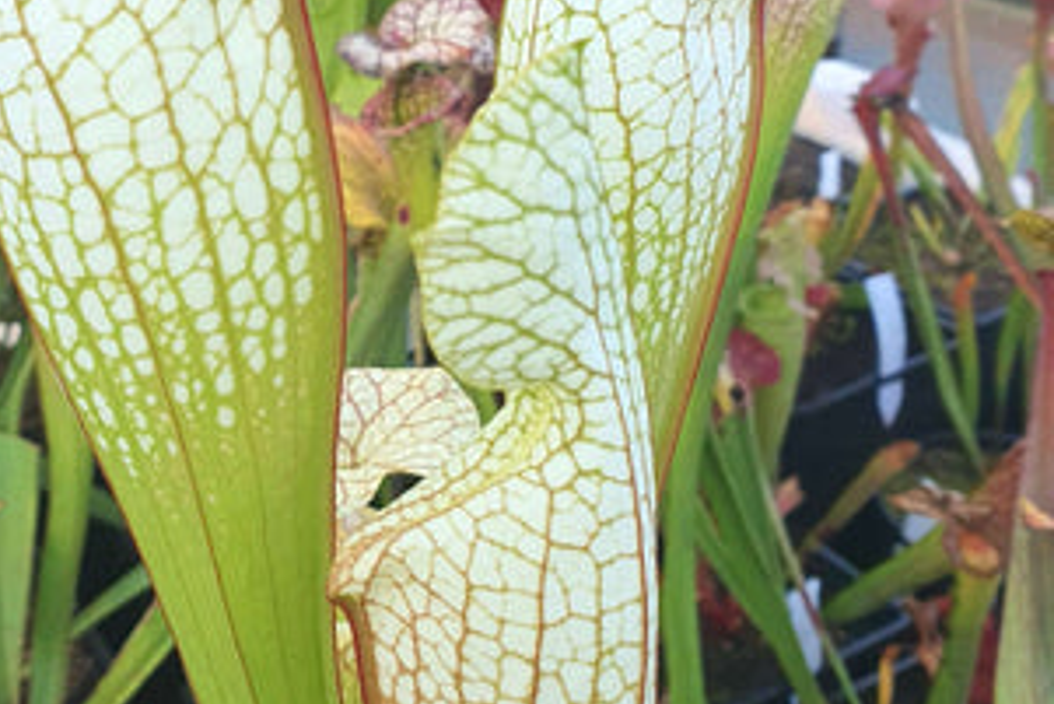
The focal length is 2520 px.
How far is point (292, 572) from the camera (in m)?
0.582
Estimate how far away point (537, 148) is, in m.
0.556
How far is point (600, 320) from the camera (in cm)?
57.2
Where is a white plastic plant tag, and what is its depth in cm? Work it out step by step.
Position in the image: (887, 344)
Endpoints: (884, 274), (891, 422)
Span in pixels = sqrt((891 - 884)^2 + (422 - 274)^2) = 148 px
Actual span: about 6.5 cm
Depth = focal length * actual span / span in pixels = 2520 * 6.5 / 148 = 110.7 cm
